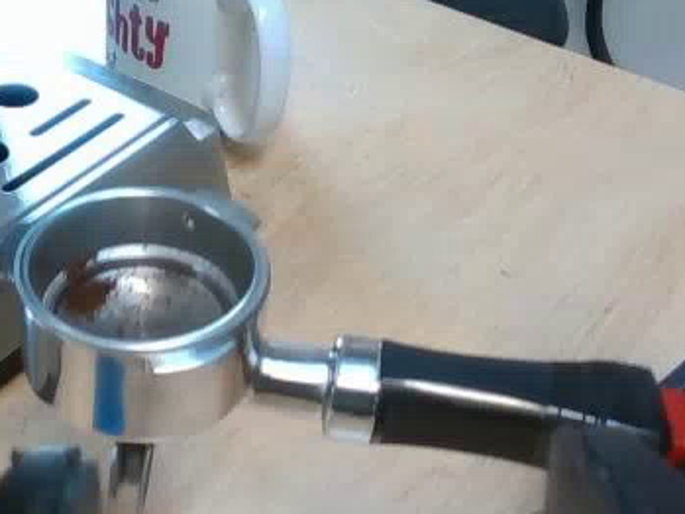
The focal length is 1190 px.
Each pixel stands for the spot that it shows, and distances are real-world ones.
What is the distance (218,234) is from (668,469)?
0.719 feet

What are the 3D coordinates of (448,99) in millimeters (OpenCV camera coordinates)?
(54, -81, 615)

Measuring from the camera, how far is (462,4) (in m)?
1.11

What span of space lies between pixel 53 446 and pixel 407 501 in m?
0.12

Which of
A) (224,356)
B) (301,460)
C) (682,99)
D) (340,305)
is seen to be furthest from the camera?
(682,99)

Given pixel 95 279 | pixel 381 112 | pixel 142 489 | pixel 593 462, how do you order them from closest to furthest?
pixel 593 462
pixel 95 279
pixel 142 489
pixel 381 112

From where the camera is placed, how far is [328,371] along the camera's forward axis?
293 mm

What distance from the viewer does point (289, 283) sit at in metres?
0.48

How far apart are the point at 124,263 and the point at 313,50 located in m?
0.34

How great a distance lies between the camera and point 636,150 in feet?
1.97

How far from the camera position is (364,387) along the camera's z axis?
0.29 m

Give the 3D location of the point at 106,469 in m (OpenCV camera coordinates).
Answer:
(-0.078, 0.070, 0.389)

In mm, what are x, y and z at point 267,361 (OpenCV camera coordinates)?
(-18, 26, 292)

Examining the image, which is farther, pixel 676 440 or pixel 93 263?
pixel 93 263

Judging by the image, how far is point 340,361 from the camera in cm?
29.2

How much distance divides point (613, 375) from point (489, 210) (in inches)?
9.69

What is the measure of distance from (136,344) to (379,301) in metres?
0.22

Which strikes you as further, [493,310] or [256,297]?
[493,310]

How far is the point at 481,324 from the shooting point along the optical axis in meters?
0.48

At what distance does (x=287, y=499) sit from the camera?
0.39m

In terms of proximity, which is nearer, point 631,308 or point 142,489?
point 142,489

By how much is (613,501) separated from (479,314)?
15.12 inches

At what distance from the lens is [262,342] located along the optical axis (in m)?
0.30
